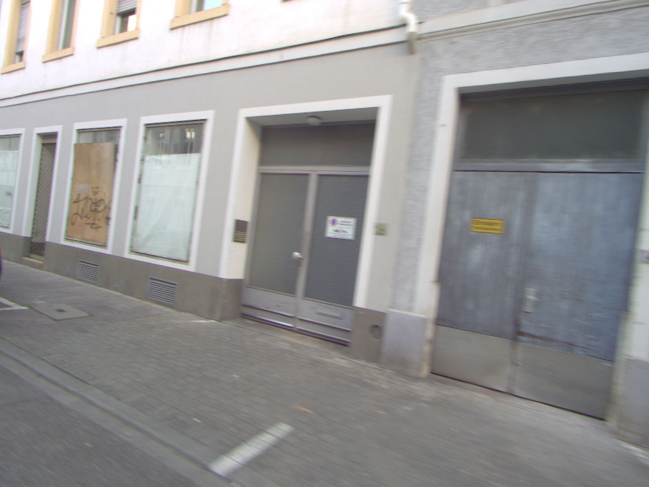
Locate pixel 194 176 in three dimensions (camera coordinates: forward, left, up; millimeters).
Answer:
(6934, 2263, 1122)

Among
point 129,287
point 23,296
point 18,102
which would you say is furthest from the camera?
point 18,102

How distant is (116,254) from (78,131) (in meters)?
3.11

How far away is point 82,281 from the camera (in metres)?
8.42

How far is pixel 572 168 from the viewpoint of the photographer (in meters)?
4.35

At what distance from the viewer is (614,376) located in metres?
4.00

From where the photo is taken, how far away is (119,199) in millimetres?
7953

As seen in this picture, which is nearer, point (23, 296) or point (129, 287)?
point (23, 296)

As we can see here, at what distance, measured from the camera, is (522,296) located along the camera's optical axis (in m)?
4.48

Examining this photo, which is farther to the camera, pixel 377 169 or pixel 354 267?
pixel 354 267

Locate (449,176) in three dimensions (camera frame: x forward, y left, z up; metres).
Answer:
(4.94, -1.52, 0.78)

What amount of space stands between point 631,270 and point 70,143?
1045 cm

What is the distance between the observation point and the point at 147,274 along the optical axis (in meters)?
7.34

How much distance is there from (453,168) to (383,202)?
0.93 meters

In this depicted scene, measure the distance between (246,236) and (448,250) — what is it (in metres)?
3.36

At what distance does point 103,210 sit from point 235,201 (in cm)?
364

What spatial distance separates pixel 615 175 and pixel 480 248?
145 cm

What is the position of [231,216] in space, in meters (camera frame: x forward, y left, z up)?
(6.41, 1.51, 0.42)

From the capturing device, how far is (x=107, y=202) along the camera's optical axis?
8167 mm

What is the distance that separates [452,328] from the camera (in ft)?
15.7

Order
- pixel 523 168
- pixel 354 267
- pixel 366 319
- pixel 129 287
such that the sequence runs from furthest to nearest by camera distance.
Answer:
pixel 129 287
pixel 354 267
pixel 366 319
pixel 523 168

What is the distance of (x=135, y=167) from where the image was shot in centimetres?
776

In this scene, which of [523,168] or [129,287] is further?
[129,287]
